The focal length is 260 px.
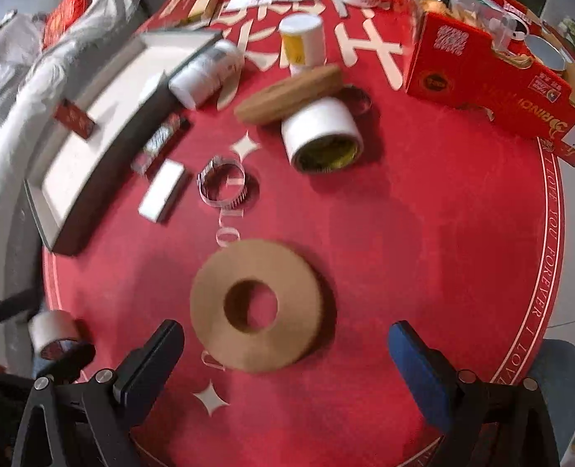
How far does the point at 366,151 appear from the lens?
17.9cm

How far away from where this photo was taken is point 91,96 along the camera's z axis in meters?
0.264

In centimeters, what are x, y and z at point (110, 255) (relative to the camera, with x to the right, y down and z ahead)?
(-15.9, 1.7, 19.0)

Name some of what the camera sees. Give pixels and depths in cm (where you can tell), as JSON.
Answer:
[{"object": "metal clamp ring", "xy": [223, 186]}, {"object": "white bottle", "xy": [206, 74], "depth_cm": 18.9}, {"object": "white box", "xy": [163, 190], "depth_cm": 18.5}, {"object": "brown cardboard ring", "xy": [260, 304]}, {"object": "clear case", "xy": [163, 140]}, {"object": "white tape roll", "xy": [322, 136], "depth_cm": 13.6}]

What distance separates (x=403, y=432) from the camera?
12.1cm

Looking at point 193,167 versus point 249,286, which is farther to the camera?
point 193,167

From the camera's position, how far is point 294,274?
14.7cm

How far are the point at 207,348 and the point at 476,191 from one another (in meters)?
0.225

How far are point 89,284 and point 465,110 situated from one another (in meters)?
0.391

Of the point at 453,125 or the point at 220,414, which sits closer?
the point at 220,414

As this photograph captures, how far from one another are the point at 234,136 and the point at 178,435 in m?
0.249

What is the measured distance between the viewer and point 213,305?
0.489ft

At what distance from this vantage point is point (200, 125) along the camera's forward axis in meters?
0.211

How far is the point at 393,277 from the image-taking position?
152 mm

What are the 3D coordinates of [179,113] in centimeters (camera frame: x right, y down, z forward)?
(-10.8, -12.2, 22.1)

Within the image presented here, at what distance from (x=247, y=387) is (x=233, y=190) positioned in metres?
0.140

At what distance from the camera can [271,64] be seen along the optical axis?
22.2cm

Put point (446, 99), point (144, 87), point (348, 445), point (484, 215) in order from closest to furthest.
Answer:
point (348, 445)
point (484, 215)
point (446, 99)
point (144, 87)
